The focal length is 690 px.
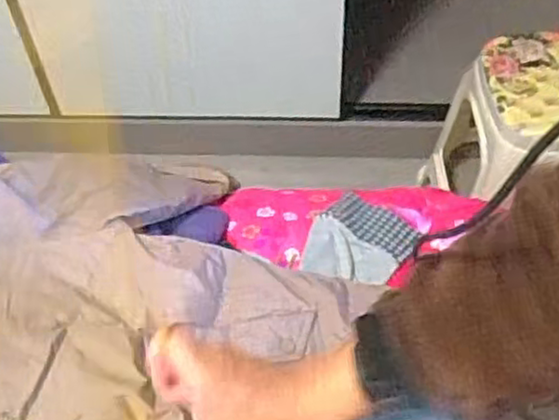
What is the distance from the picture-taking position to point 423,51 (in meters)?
1.77

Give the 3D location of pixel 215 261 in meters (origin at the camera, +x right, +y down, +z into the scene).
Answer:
(-0.068, 0.053, 0.733)

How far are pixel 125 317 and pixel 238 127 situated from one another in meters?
1.06

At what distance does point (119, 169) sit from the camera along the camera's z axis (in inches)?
36.26

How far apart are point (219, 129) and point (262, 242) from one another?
2.727 ft

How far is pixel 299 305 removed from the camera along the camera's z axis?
0.74 meters

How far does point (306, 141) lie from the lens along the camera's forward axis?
168.8cm

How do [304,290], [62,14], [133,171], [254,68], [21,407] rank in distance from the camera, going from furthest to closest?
[254,68] > [62,14] > [133,171] > [304,290] > [21,407]

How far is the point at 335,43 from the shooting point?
166.2 cm

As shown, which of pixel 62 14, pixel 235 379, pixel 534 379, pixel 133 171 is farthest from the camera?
pixel 62 14

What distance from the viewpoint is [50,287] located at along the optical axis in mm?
645

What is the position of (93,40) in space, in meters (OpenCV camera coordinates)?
(-0.414, -0.378, 1.506)

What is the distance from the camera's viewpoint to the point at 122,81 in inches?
62.42

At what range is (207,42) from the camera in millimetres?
1592

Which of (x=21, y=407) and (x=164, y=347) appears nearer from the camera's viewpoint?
(x=164, y=347)

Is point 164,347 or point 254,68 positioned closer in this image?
point 164,347

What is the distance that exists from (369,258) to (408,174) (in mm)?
921

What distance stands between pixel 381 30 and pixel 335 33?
4.52 inches

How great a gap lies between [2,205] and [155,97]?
0.93 meters

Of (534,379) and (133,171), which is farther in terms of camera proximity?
(133,171)

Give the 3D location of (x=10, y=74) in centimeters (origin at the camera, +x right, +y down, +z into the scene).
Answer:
(-67.4, -33.9, 169.9)

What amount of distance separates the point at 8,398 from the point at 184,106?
1153 mm

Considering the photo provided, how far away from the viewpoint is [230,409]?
0.50 m
